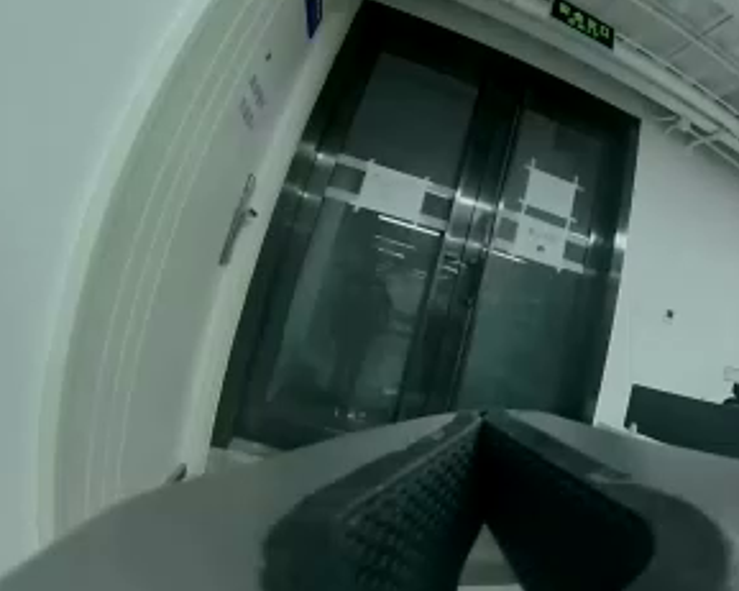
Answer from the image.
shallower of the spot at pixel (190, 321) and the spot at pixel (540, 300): spot at pixel (190, 321)
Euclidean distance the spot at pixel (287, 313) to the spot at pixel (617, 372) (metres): 1.75
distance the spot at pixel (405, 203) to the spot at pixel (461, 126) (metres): 0.53
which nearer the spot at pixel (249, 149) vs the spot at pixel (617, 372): spot at pixel (249, 149)
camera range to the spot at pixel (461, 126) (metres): 1.86
